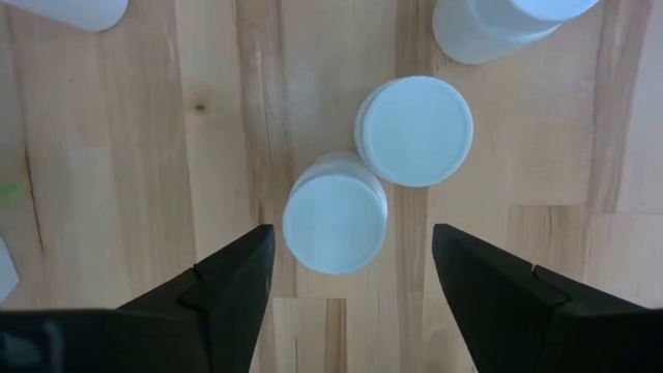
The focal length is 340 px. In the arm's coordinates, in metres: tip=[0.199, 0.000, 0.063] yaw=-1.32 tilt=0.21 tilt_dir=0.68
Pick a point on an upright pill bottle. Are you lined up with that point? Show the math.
Upright pill bottle: pixel (334, 220)
Where the gripper would land: (360, 238)
Gap right in the image ≈ -0.009 m
Gap up in the image ≈ 0.006 m
Image right, in the arm's axes = (cos(yaw), sin(yaw)) = (cos(-1.32), sin(-1.32)) = (0.248, -0.969)
Image up, in the arm's axes = (-sin(yaw), cos(yaw)) = (0.969, 0.248)
Move = gap right × image right + gap up × image up = -0.009 × (0.248, -0.969) + 0.006 × (0.969, 0.248) = (0.004, 0.010) m
Target = tip + move = (0.199, 0.000) + (0.004, 0.010) = (0.203, 0.010) m
Length of the move = √(0.004² + 0.010²) = 0.011 m
Lined up (within 0.02 m)? 0.011 < 0.02, so yes
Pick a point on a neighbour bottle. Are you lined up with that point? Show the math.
Neighbour bottle: pixel (414, 128)
Where the gripper would land: (360, 238)
Gap right in the image ≈ 0.016 m
Gap up in the image ≈ 0.036 m
Image right, in the arm's axes = (cos(yaw), sin(yaw)) = (cos(-1.32), sin(-1.32)) = (0.248, -0.969)
Image up, in the arm's axes = (-sin(yaw), cos(yaw)) = (0.969, 0.248)
Move = gap right × image right + gap up × image up = 0.016 × (0.248, -0.969) + 0.036 × (0.969, 0.248) = (0.039, -0.007) m
Target = tip + move = (0.199, 0.000) + (0.039, -0.007) = (0.238, -0.007) m
Length of the move = √(0.039² + (-0.007)²) = 0.040 m
Lined up (within 0.02 m)? 0.040 ≥ 0.02, so no
